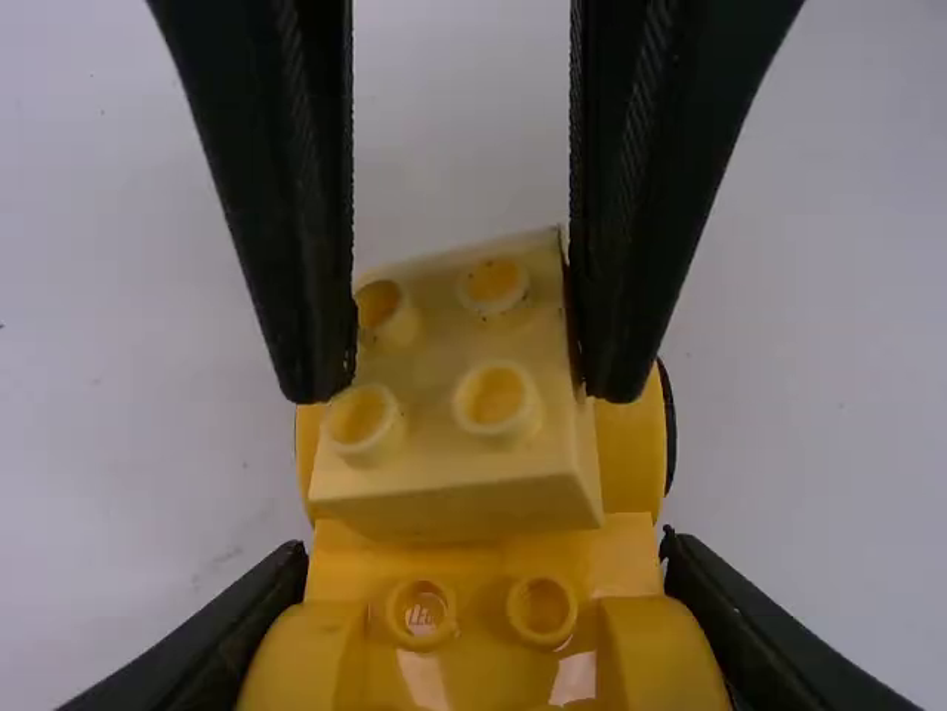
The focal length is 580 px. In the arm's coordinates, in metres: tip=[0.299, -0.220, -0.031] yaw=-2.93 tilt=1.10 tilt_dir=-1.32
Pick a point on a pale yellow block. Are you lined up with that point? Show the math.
Pale yellow block: at (429, 474)
Going straight down, the gripper lands at: (489, 571)
Gap right in the image ≈ -0.004 m
Gap up in the image ≈ 0.001 m
Image right, in the arm's axes = (cos(yaw), sin(yaw)) = (cos(-2.93), sin(-2.93)) = (-0.978, -0.210)
Image up, in the arm's axes = (-sin(yaw), cos(yaw)) = (0.210, -0.978)
Move = gap right × image right + gap up × image up = -0.004 × (-0.978, -0.210) + 0.001 × (0.210, -0.978) = (0.004, 0.000) m
Goal = tip + move = (0.299, -0.220) + (0.004, 0.000) = (0.303, -0.220) m
Length of the move = √(0.004² + 0.000²) = 0.004 m
Lined up (within 0.02 m)? 0.004 < 0.02, so yes
